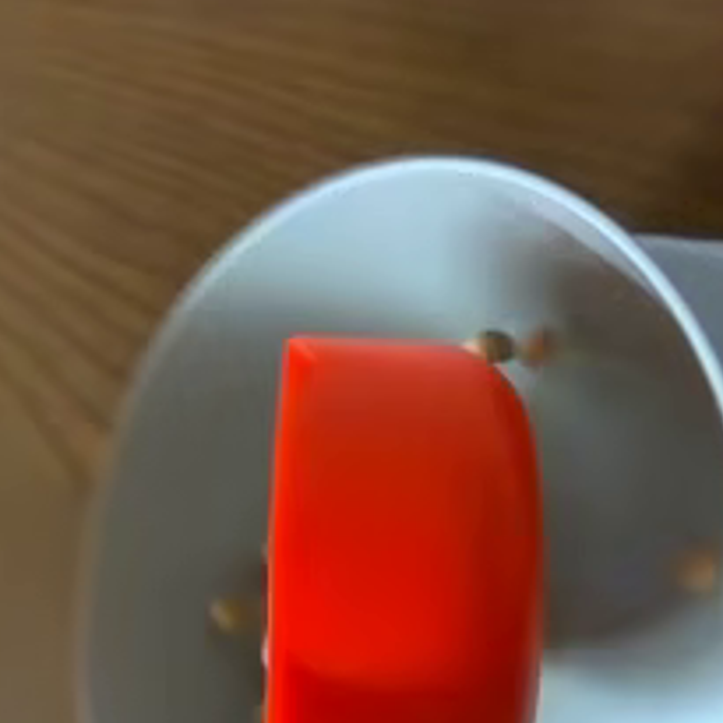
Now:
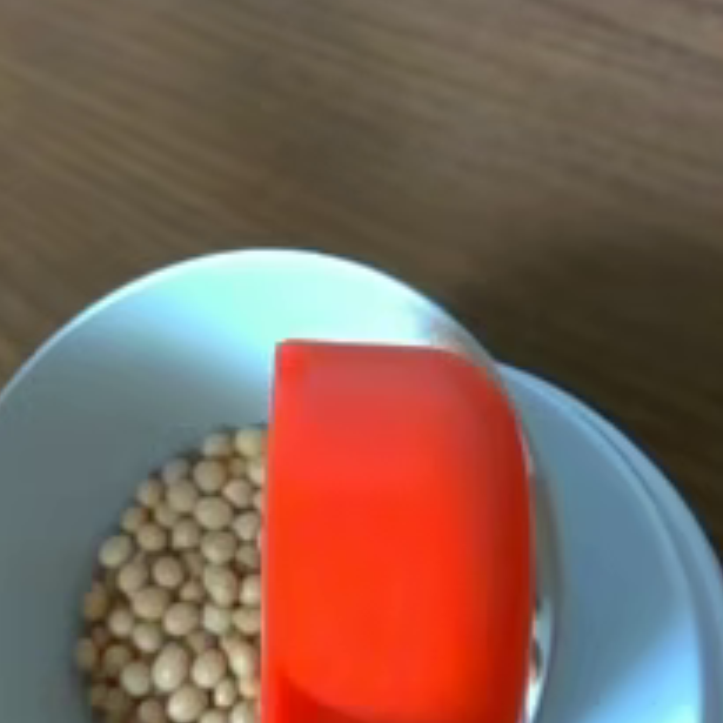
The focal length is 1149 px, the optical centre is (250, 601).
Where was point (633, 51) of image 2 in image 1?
out of view
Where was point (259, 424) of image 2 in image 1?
hidden
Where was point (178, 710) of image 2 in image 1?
hidden
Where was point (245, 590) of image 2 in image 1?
hidden
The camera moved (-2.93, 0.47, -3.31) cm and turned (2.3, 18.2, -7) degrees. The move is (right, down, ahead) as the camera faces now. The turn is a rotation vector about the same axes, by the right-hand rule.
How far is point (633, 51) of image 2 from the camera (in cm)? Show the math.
Same point in image 1: out of view, so can't triangulate
Depth ≈ 25.3 cm
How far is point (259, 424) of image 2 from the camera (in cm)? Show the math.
Same point in image 1: hidden, so can't triangulate
Depth ≈ 22.9 cm
